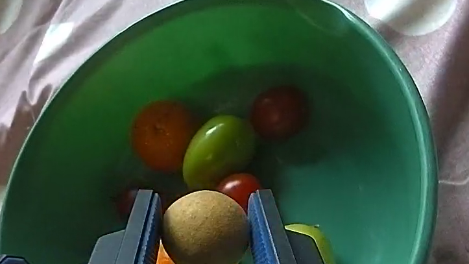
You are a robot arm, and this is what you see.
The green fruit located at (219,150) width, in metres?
Looks like 0.03 m.

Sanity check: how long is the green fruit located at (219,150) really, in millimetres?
Maybe 44 mm.

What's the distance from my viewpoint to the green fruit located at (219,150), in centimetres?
It's about 21 cm away.

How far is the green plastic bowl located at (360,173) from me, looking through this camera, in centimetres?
Estimated at 18 cm.

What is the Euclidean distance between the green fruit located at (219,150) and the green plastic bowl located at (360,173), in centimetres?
I'd say 7 cm.

